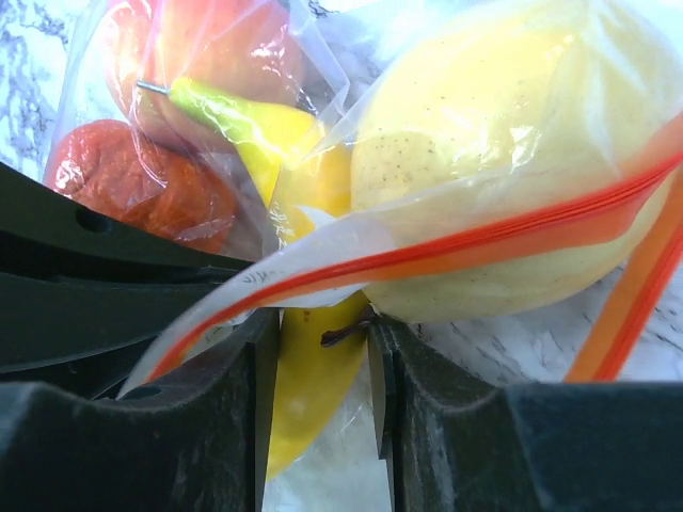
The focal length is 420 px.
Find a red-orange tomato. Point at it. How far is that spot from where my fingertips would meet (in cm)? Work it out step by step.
Where the fingertips would meet: pixel (324, 309), depth ≈ 14.9 cm
Red-orange tomato: pixel (105, 165), depth ≈ 16.7 cm
Forward = object depth − fingertip depth = 16.7 − 14.9 = 1.8 cm
Right of the fingertips ≈ -8.9 cm
Down from the fingertips ≈ -5.5 cm
Distance = √(forward² + right² + down²) = √(1.8² + (-8.9)² + (-5.5)²) = 10.6 cm
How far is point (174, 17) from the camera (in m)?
0.160
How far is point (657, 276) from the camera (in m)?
0.118
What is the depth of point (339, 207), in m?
0.121
